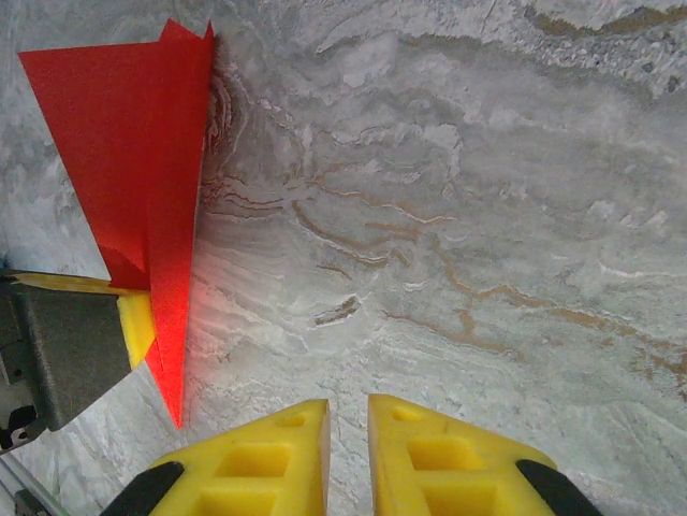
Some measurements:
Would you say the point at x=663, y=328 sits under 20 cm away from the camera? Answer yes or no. Yes.
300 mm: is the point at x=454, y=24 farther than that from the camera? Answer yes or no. No.
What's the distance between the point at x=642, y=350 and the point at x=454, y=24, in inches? The distance is about 4.2 in.
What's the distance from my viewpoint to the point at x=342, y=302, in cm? Maybe 15.9 cm.
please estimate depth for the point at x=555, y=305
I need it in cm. Its depth is about 11.1 cm.
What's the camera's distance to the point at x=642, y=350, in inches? Depth: 3.9 in.
